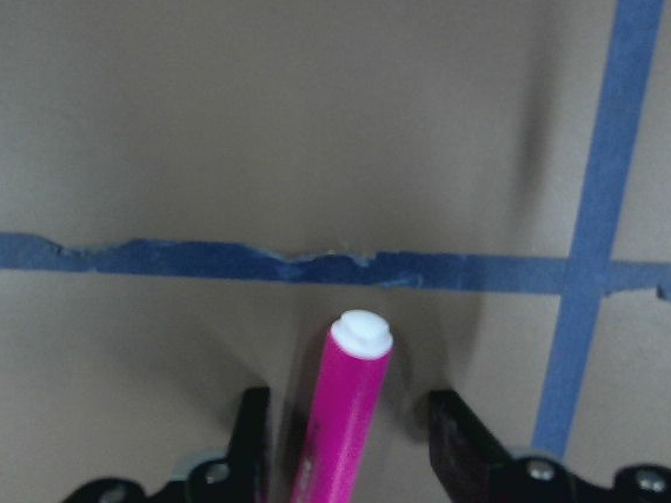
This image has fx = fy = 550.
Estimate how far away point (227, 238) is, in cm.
13.5
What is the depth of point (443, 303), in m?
0.139
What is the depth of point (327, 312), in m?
0.141
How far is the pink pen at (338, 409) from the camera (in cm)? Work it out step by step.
True span: about 1.6 cm
Edge pixels: (313, 403), (372, 417)
Span in pixels = sqrt((372 - 313)^2 + (417 - 403)^2) = 61 px
Depth = focal length * true span / span in pixels = 550 * 1.6 / 61 = 14.4 cm
